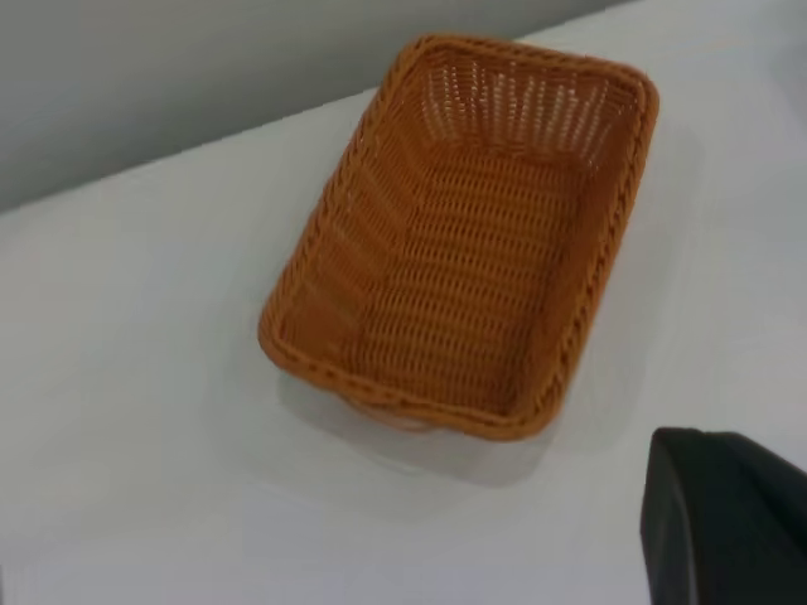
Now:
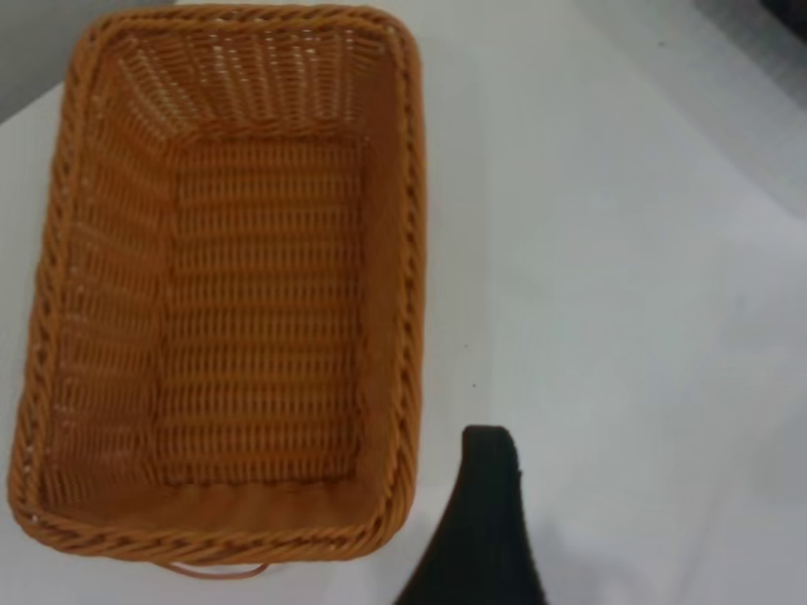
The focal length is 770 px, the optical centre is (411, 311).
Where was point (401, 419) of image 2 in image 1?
[564, 353]
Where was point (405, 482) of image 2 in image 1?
[554, 399]
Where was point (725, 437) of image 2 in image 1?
out of view
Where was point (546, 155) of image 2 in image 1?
[745, 218]
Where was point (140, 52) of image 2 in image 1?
[445, 66]
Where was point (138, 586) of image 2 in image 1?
[307, 452]
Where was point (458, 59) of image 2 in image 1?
[688, 130]
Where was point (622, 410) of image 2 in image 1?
[757, 439]
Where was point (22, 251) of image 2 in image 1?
[304, 192]
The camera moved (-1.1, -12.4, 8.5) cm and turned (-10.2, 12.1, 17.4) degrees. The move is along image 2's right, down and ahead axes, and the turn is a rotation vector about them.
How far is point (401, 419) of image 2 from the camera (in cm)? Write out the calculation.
Match in image 1: (564, 353)
Lens distortion: small
With the camera's turn undone = (564, 353) rotated by (10.2, -12.1, -17.4) degrees = (387, 195)
Disparity in y = 195 - 419 = -224 px
Pixels from centre = 195 - 311 = -116 px
Depth = (focal length * move down - pixels from centre * move ahead) / disparity = (770 * (-12.4) - (-116) * 8.5) / (-224) = (-9548 - (-986)) / (-224) = -8562 / (-224) = 38.2 cm
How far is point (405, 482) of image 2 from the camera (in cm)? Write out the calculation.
Match in image 1: (554, 399)
Lens distortion: small
With the camera's turn undone = (554, 399) rotated by (10.2, -12.1, -17.4) degrees = (390, 241)
Disparity in y = 241 - 482 = -241 px
Pixels from centre = 241 - 311 = -70 px
Depth = (focal length * move down - pixels from centre * move ahead) / disparity = (770 * (-12.4) - (-70) * 8.5) / (-241) = (-9548 - (-595)) / (-241) = -8953 / (-241) = 37.1 cm
